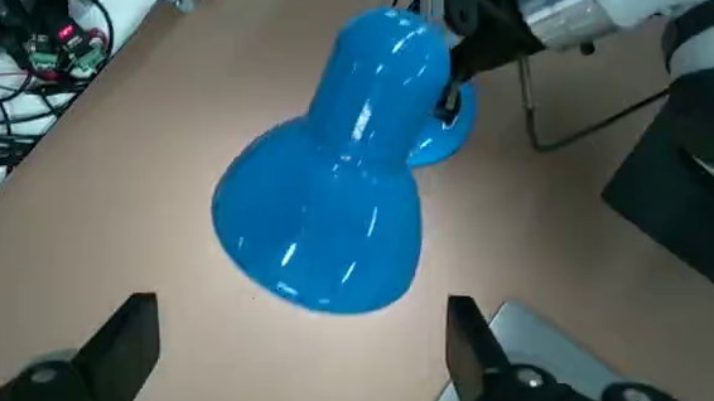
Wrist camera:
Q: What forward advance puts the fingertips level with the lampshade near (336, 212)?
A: 7.3 centimetres
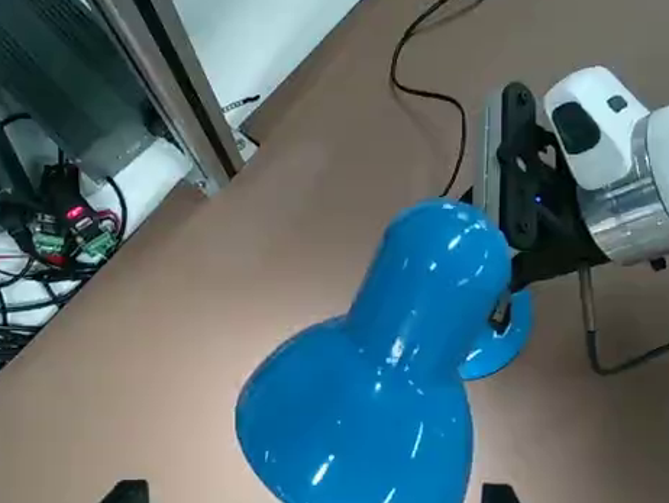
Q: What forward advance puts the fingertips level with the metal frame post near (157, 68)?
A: 25.9 centimetres
